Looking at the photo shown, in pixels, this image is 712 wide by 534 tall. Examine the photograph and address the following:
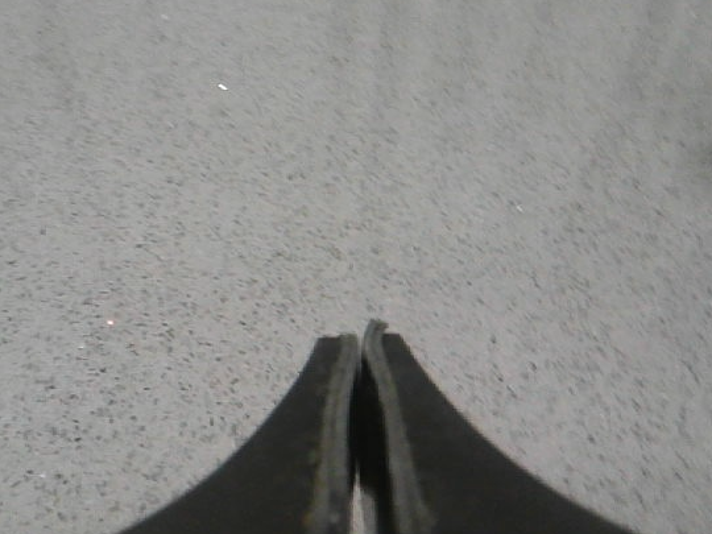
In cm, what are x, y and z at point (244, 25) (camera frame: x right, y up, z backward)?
(-8.1, 17.6, -46.5)

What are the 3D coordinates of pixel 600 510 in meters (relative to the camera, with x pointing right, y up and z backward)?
(0.089, -0.088, -0.241)

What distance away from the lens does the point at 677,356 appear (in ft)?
0.945

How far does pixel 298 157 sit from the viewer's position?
0.368 metres

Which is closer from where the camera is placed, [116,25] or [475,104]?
[475,104]

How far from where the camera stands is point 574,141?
390 mm

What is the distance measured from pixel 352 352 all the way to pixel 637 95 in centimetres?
39.0

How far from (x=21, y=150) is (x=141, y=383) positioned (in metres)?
0.175

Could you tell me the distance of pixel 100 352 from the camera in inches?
10.84

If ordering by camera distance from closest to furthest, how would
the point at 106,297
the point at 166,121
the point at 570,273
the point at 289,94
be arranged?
the point at 106,297
the point at 570,273
the point at 166,121
the point at 289,94

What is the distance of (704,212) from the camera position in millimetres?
352

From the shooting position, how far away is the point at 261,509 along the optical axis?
2.58 inches

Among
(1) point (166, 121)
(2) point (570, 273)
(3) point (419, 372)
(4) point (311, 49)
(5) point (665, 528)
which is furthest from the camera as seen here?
(4) point (311, 49)

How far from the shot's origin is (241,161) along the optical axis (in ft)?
1.189

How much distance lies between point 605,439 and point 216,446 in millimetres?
151

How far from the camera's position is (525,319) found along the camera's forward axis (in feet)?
0.975

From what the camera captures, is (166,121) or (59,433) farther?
(166,121)

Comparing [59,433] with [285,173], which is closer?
[59,433]

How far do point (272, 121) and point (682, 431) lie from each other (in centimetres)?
26.8

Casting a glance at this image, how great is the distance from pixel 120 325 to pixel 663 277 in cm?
25.6

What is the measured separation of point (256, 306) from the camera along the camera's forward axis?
295 mm

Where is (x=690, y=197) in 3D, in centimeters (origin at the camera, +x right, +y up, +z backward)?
(18.6, 3.9, -36.0)

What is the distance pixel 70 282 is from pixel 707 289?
30.1 centimetres
